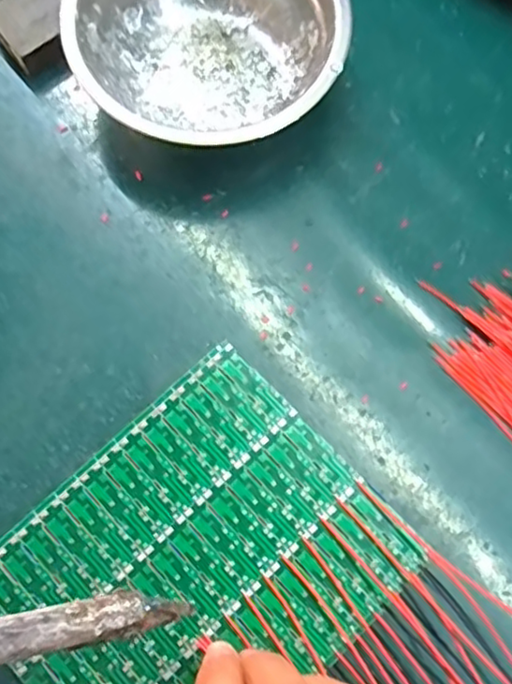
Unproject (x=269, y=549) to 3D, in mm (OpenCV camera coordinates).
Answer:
(5, 85, 259)

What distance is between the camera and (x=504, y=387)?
0.290 metres

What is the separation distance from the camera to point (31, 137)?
12.70 inches

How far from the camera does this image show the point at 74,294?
30.3cm

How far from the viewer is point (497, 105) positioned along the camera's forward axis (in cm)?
33.4

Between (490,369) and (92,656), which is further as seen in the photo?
(490,369)

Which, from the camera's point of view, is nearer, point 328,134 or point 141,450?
point 141,450

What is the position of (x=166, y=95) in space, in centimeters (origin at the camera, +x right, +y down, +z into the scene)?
(-4.6, -12.5, 33.4)

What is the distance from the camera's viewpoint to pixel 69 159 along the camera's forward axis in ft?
1.053

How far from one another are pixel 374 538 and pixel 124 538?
0.338 ft

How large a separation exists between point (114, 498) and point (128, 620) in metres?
0.073

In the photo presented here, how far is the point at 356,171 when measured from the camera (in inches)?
12.77

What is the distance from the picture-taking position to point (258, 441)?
273 mm

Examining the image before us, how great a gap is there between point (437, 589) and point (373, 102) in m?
0.236

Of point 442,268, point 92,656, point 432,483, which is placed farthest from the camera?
point 442,268

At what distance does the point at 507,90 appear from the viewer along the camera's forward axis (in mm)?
338

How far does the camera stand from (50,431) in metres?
0.286

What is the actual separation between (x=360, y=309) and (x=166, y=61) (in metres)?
0.165

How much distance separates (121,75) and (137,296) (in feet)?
0.377

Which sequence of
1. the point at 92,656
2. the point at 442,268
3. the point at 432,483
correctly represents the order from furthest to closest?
the point at 442,268 > the point at 432,483 > the point at 92,656

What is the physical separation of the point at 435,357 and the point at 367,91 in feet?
0.467

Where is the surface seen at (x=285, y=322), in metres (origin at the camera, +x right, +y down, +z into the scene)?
(0.014, -0.009, 0.303)

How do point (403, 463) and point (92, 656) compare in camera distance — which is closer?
point (92, 656)
